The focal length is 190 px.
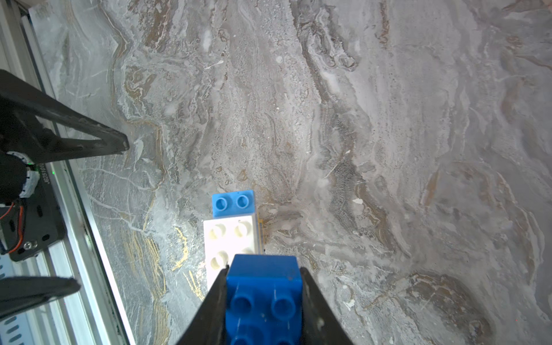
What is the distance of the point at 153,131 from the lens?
0.905 ft

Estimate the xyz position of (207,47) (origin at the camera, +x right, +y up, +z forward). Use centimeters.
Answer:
(-8.7, 17.3, 29.0)

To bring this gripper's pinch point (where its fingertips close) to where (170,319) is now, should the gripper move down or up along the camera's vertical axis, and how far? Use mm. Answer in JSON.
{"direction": "down", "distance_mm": 126}

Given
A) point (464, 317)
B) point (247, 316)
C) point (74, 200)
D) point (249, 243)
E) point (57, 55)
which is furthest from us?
point (57, 55)

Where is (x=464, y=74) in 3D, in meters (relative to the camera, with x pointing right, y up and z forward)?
(0.281, 0.125, 0.270)

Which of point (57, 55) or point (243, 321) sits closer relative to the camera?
point (243, 321)

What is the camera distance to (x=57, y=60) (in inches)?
11.65

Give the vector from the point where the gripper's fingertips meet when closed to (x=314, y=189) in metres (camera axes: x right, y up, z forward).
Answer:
(0.065, 0.027, 0.163)

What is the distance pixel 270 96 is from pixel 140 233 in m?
0.251

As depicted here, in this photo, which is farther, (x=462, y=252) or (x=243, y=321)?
(x=462, y=252)

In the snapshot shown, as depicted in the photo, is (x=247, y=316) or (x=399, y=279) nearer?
(x=247, y=316)

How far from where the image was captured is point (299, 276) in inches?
3.21

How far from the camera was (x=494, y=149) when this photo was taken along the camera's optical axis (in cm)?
25.6

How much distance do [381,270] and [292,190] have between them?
5.68 inches

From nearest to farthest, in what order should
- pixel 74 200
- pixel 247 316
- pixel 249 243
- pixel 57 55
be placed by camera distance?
pixel 247 316
pixel 249 243
pixel 74 200
pixel 57 55

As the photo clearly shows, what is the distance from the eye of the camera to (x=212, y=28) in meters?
0.293

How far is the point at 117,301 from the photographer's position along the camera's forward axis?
252 millimetres

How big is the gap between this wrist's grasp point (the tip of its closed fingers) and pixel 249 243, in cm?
3.0

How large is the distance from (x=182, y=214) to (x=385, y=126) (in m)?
0.299

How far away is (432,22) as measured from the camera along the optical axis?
0.282 metres

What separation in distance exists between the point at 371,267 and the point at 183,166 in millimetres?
276

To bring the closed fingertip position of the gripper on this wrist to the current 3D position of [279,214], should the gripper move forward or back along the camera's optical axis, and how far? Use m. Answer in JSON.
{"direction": "forward", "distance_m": 0.160}

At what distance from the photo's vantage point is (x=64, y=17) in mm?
306

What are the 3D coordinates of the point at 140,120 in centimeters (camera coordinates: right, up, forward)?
(-18.0, 6.7, 27.9)

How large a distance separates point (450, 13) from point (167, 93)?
0.429 meters

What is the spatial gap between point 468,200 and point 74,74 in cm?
57.9

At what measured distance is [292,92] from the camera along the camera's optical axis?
27.6cm
